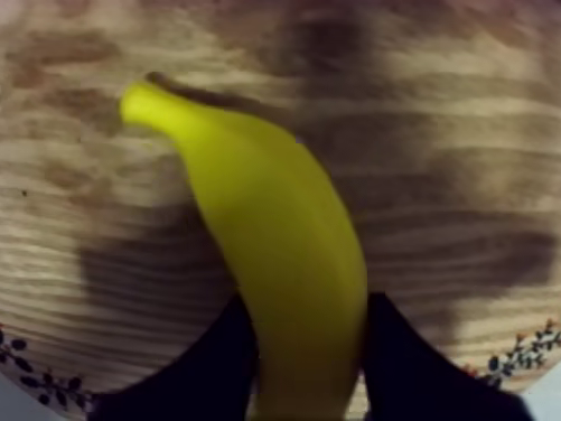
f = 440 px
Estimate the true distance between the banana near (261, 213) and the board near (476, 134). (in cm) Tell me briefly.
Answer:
From the banana near (261, 213) to the board near (476, 134) it is 6.8 centimeters.
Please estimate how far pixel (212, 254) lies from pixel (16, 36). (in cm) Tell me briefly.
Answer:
The Euclidean distance from pixel (212, 254) to pixel (16, 36) measures 9.2 centimeters.
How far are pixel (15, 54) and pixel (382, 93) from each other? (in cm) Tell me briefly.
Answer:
Pixel (15, 54) and pixel (382, 93) sit about 11.0 centimeters from each other.
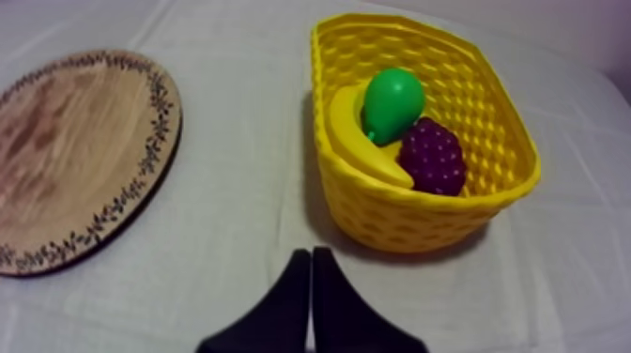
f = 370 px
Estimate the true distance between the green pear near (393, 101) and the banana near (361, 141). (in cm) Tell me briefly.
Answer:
From the green pear near (393, 101) to the banana near (361, 141) it is 5.4 centimeters.
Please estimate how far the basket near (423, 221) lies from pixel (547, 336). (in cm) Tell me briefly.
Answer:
The Euclidean distance from the basket near (423, 221) to pixel (547, 336) measures 18.3 centimeters.
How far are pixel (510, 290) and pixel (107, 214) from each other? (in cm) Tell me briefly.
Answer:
Pixel (510, 290) and pixel (107, 214) sit about 35.7 centimeters from each other.
